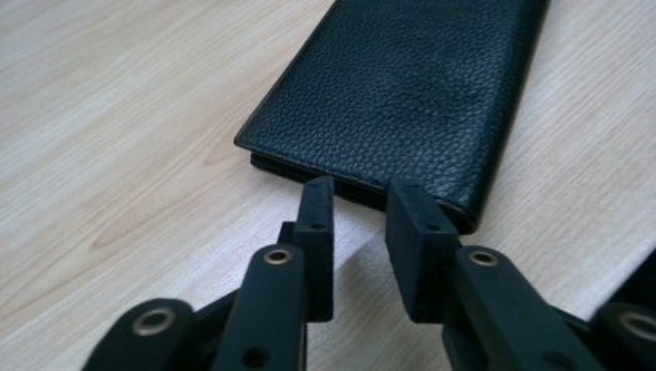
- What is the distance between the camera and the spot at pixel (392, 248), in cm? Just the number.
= 9.1
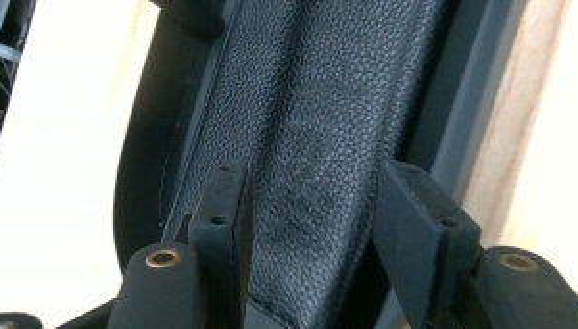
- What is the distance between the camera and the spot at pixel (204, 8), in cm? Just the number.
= 20.8
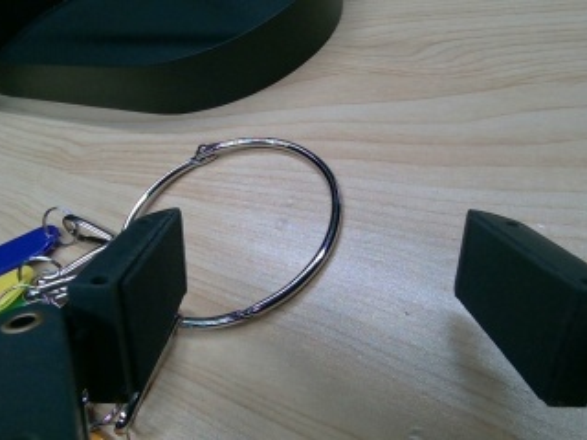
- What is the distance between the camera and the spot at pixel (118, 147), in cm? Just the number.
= 20.3
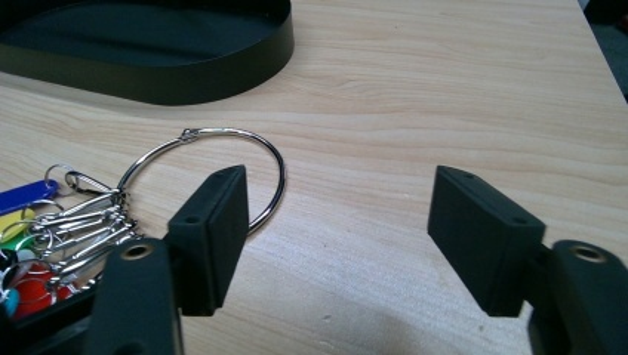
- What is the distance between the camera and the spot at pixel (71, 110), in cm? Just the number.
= 22.4
